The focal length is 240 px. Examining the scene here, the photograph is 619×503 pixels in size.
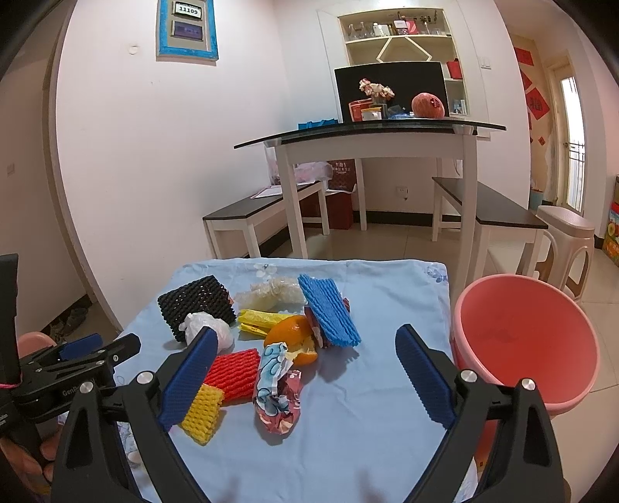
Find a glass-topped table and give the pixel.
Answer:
(371, 134)

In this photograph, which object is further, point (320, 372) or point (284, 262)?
point (284, 262)

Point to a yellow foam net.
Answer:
[203, 412]

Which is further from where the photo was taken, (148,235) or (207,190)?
(207,190)

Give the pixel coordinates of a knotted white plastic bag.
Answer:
(197, 323)

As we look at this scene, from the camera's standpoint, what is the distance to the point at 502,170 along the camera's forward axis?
49.14 inches

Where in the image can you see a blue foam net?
(329, 313)

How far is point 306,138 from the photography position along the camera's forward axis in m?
0.679

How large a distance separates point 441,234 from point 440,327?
1.602 metres

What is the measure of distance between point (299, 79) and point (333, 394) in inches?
84.22

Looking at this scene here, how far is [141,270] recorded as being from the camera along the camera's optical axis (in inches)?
33.55

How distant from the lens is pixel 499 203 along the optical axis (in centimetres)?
73.5

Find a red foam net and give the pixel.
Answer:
(232, 372)

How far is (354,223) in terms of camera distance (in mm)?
1980

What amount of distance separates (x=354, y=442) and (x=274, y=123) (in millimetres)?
1888

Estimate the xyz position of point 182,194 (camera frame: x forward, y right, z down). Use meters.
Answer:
(1.008, -0.610, -0.330)

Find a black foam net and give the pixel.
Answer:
(194,302)

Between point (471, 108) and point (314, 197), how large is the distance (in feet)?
4.808

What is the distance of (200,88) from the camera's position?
3.079 feet

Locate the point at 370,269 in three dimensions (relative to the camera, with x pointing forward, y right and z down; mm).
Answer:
(381, 102, 11)

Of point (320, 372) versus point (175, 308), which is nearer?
point (320, 372)

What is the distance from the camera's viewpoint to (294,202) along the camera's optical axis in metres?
0.828

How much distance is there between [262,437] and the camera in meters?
0.172
